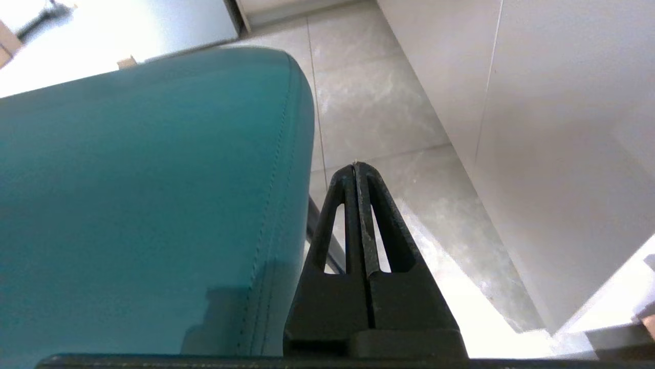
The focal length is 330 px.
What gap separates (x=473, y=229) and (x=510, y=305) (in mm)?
187

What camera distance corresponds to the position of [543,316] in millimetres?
633

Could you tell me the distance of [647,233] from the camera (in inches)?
14.03

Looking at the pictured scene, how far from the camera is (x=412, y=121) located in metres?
1.082

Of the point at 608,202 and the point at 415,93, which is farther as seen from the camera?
the point at 415,93

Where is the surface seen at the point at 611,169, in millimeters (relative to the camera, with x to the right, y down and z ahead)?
(347, -19, 396)

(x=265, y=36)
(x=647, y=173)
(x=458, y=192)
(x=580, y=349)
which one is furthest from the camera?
(x=265, y=36)

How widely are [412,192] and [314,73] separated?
0.768 m

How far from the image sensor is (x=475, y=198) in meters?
0.841

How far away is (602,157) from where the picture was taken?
0.410 meters

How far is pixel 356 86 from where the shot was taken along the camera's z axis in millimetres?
1279

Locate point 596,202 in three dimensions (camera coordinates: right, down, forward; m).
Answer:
(0.362, 0.023, 0.437)

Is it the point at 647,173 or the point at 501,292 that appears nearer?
the point at 647,173

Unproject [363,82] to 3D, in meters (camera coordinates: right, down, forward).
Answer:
(0.138, -0.402, 1.284)

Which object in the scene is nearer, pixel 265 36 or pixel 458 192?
pixel 458 192

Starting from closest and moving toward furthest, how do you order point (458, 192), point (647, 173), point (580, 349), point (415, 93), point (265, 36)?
point (647, 173), point (580, 349), point (458, 192), point (415, 93), point (265, 36)

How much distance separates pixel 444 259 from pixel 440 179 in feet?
0.803

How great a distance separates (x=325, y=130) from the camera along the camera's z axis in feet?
3.795

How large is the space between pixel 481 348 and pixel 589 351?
0.179 meters

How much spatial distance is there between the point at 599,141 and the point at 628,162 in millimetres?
51

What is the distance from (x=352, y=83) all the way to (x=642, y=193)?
3.457ft

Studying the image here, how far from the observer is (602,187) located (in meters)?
0.418

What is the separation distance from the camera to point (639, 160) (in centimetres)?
35.2
